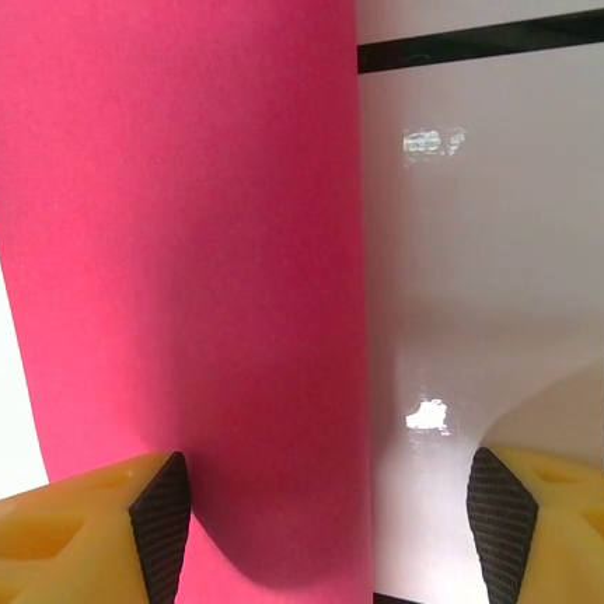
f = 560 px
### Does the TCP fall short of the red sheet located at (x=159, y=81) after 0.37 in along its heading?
Yes.

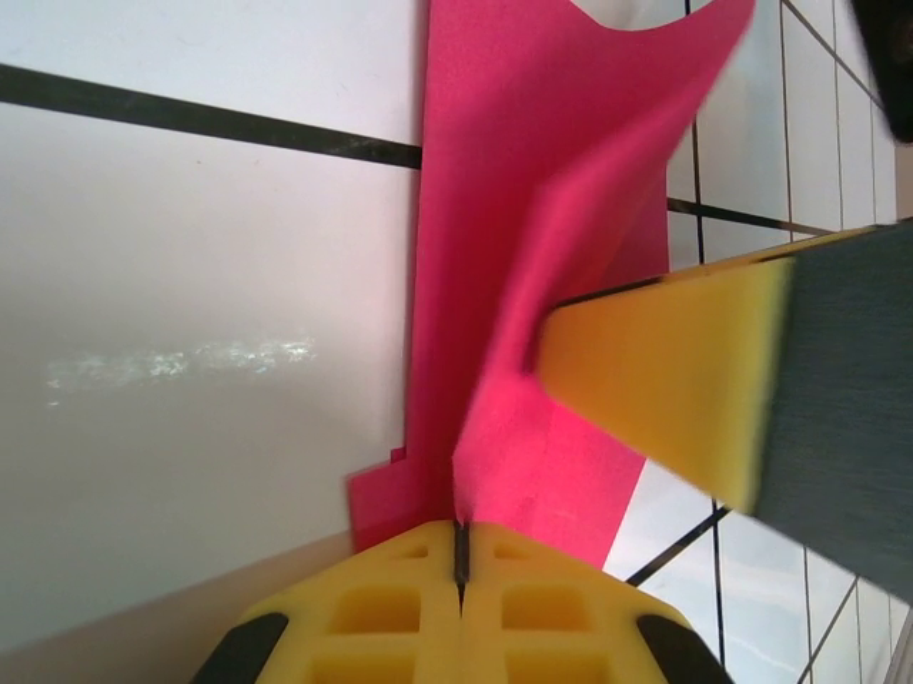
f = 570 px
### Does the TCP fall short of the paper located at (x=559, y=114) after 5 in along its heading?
No.

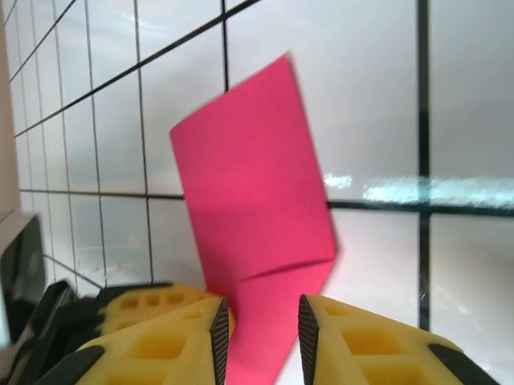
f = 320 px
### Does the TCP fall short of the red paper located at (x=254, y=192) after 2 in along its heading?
Yes.

